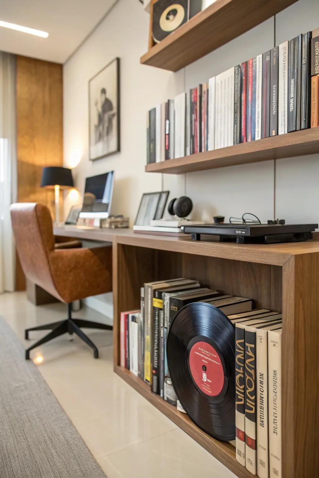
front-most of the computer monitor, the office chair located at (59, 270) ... office chair
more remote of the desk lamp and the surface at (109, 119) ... desk lamp
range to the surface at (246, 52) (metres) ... 2.57
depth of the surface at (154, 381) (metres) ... 2.50
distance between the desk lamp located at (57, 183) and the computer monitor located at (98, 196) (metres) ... 0.83
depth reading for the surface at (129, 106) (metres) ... 3.60
